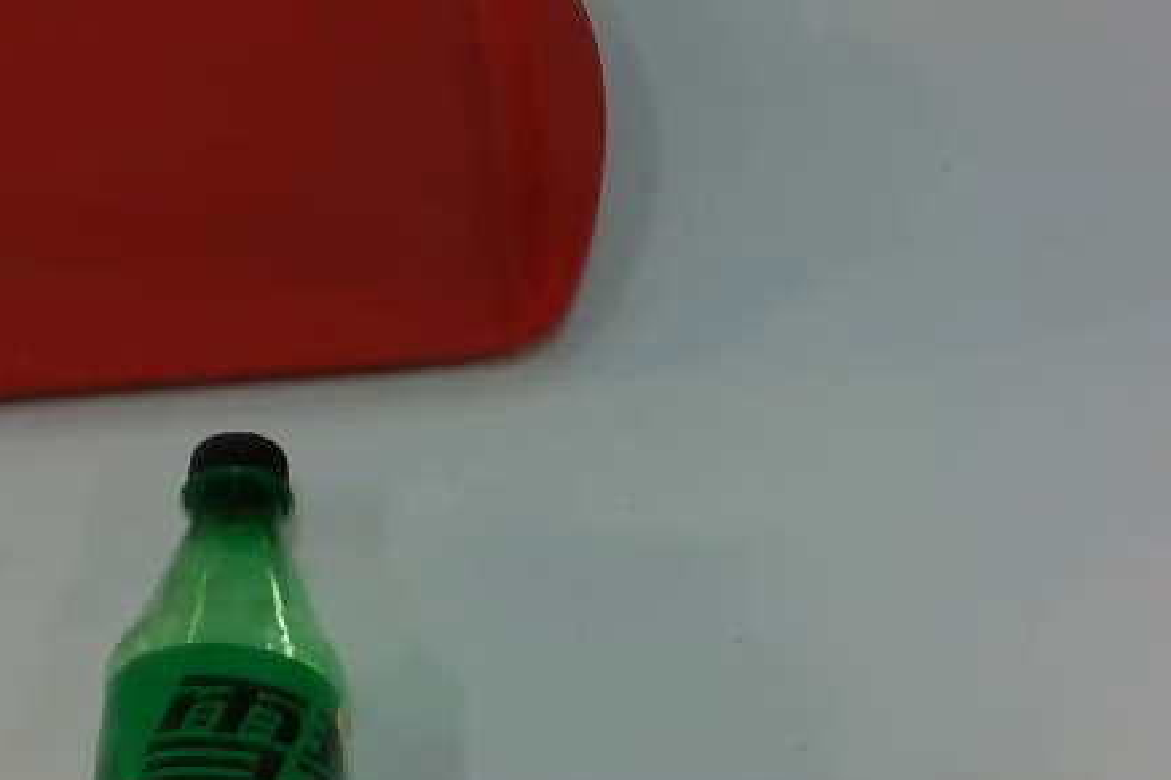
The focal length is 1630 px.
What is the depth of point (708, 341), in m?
0.531
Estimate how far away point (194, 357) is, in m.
0.529
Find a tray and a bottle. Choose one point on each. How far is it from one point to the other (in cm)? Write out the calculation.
Tray: pixel (25, 162), depth: about 59.9 cm
Bottle: pixel (223, 725), depth: about 37.8 cm
Difference in the image plane: about 20.1 cm
Depth difference = 59.9 - 37.8 = 22.1 cm
Distance = sqrt(difference in the image plane^2 + depth difference^2) = sqrt(20.1^2 + 22.1^2) = 29.9 cm
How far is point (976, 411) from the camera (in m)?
0.507
